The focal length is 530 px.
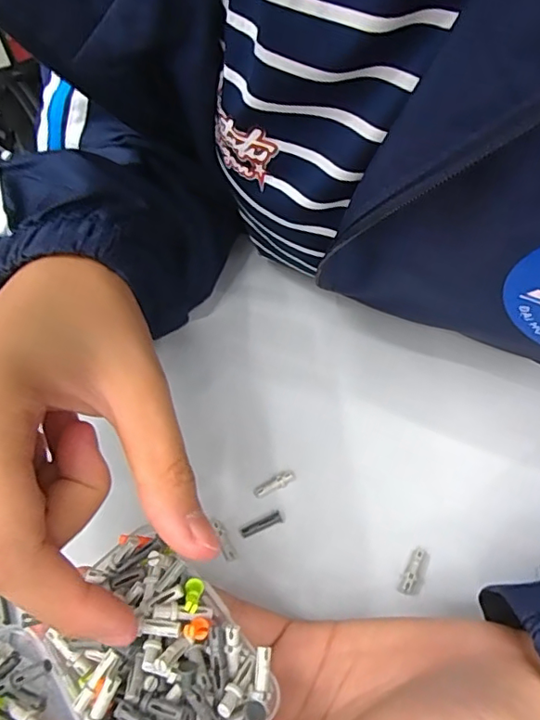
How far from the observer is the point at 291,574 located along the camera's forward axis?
22.2cm

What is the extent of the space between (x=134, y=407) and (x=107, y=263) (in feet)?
0.19

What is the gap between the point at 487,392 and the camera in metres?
0.27

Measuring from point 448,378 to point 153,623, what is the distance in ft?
0.62

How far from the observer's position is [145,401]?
0.17m

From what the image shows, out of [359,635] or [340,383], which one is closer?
[359,635]

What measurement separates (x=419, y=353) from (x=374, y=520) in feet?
0.34

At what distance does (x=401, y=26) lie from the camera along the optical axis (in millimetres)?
165

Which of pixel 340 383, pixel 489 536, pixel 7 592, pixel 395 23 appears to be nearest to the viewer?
pixel 7 592

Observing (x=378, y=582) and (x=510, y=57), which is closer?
(x=510, y=57)

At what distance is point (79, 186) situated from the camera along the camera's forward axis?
213mm

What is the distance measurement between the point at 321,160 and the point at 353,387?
0.12 m

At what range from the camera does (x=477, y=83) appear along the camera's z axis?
14.1 centimetres

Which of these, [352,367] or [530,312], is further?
[352,367]

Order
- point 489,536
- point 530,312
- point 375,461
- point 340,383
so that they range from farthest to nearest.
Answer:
1. point 340,383
2. point 375,461
3. point 489,536
4. point 530,312

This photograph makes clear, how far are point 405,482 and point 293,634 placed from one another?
8.8cm

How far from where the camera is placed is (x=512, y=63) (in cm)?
13.4

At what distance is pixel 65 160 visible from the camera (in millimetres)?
219

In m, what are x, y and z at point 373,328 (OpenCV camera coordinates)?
(0.061, -0.018, 0.312)

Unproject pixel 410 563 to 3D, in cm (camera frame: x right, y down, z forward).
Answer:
(5.8, 8.4, 21.9)

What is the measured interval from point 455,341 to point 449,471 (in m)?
0.08

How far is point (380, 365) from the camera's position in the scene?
11.48 inches

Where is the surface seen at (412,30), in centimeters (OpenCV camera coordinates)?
(4.4, -10.3, 16.5)
